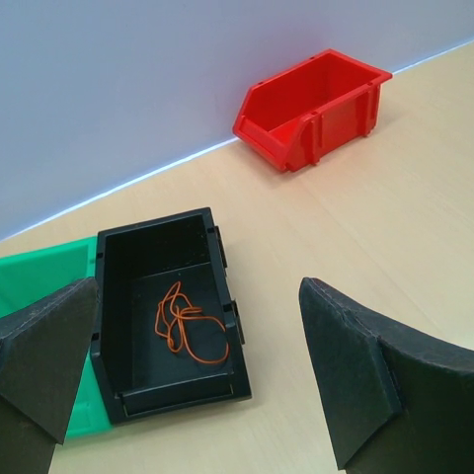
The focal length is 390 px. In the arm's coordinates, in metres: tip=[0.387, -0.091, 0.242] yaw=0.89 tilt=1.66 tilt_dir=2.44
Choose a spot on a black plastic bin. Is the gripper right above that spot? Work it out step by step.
Black plastic bin: at (134, 364)
Spot straight below the gripper: (268, 453)
Offset right in the image ≈ -0.120 m
Offset up in the image ≈ 0.084 m
Image right, in the arm's axes = (cos(yaw), sin(yaw)) = (cos(0.89), sin(0.89)) = (0.629, 0.777)
Image up, in the arm's axes = (-sin(yaw), cos(yaw)) = (-0.777, 0.629)
Move = offset right · image right + offset up · image up = -0.120 · (0.629, 0.777) + 0.084 · (-0.777, 0.629) = (-0.141, -0.040) m
Target = tip + move = (0.387, -0.091) + (-0.141, -0.040) = (0.246, -0.131) m
Distance to move = √((-0.141)² + (-0.040)²) = 0.147 m
Lined up (within 0.02 m)? 0.147 ≥ 0.02, so no
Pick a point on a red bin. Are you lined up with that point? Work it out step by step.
Red bin: at (310, 130)
Spot straight below the gripper: (268, 453)
Offset right in the image ≈ 0.096 m
Offset up in the image ≈ 0.331 m
Image right, in the arm's axes = (cos(yaw), sin(yaw)) = (cos(0.89), sin(0.89)) = (0.629, 0.777)
Image up, in the arm's axes = (-sin(yaw), cos(yaw)) = (-0.777, 0.629)
Move = offset right · image right + offset up · image up = 0.096 · (0.629, 0.777) + 0.331 · (-0.777, 0.629) = (-0.197, 0.283) m
Target = tip + move = (0.387, -0.091) + (-0.197, 0.283) = (0.190, 0.192) m
Distance to move = √((-0.197)² + 0.283²) = 0.345 m
Lined up (within 0.02 m)? 0.345 ≥ 0.02, so no
